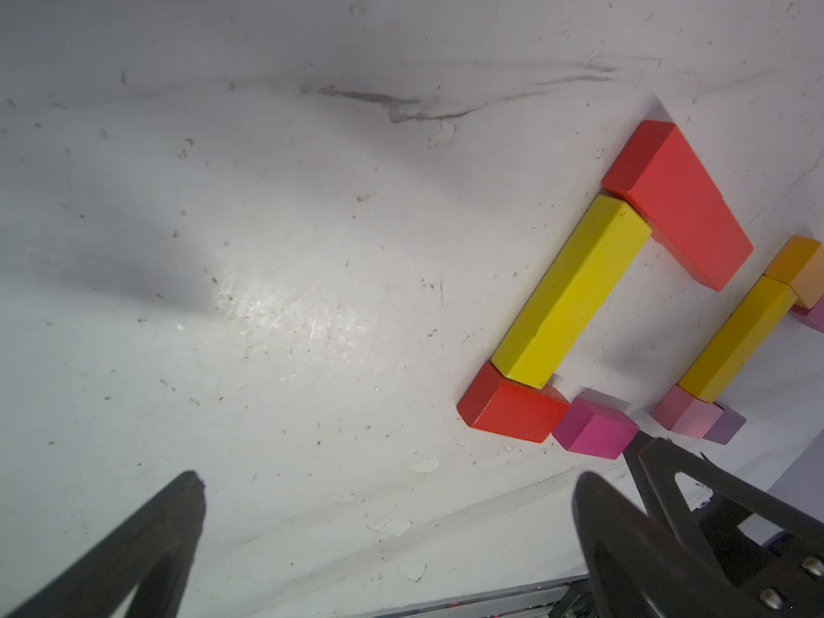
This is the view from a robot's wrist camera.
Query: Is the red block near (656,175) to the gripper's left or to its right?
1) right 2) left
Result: 1)
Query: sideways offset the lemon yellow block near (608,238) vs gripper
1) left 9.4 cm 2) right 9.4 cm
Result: 2)
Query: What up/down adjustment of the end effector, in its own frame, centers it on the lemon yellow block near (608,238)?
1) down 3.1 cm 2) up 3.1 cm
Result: 2)
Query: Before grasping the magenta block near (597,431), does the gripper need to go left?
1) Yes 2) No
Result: 2)
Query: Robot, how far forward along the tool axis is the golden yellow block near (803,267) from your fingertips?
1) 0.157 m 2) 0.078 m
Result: 1)
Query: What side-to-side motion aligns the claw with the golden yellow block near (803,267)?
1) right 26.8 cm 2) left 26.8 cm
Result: 1)
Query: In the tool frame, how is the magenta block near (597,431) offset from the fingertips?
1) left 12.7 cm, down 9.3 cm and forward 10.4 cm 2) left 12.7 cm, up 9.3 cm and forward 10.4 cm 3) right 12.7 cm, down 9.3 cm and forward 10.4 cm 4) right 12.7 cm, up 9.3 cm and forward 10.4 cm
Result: 3)
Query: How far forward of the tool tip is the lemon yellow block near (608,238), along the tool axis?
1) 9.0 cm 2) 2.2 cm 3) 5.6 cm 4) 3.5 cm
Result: 1)
